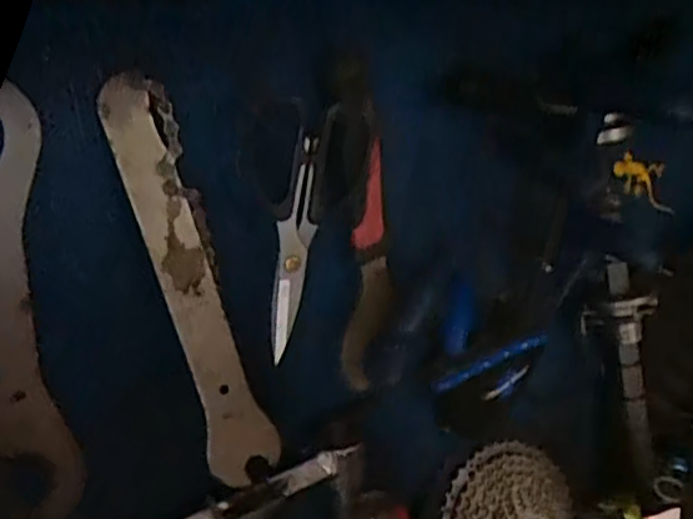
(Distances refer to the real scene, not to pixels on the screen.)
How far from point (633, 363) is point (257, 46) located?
48.1 centimetres

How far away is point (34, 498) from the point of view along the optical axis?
434mm

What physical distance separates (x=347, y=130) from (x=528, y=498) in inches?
15.62

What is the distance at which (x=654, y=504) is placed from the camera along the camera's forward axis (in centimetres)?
78.8

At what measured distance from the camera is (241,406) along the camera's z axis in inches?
18.75

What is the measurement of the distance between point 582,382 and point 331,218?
35.6 cm

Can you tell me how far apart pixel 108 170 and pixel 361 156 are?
0.17 m

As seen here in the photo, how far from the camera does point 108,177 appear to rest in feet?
1.42

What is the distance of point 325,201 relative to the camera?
0.50 meters

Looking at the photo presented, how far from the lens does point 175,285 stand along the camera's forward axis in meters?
0.45

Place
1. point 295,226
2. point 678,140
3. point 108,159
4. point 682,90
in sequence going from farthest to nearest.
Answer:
point 678,140
point 682,90
point 295,226
point 108,159

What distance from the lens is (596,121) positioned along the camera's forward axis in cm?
58.8

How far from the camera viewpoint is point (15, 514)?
1.401 ft

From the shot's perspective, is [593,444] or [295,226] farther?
[593,444]

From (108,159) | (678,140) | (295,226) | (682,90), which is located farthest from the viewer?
(678,140)

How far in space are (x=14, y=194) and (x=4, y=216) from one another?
0.045 feet

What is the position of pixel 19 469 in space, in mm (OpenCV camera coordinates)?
(-191, 123, 428)

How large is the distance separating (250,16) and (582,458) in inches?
23.81

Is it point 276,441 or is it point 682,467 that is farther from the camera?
point 682,467

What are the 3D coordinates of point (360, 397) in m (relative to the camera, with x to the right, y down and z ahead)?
(0.011, 0.110, 0.586)

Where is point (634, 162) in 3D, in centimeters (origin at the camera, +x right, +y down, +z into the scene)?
(30.5, -10.2, 77.6)

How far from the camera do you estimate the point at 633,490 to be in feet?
2.68

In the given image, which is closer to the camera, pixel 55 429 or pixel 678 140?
pixel 55 429
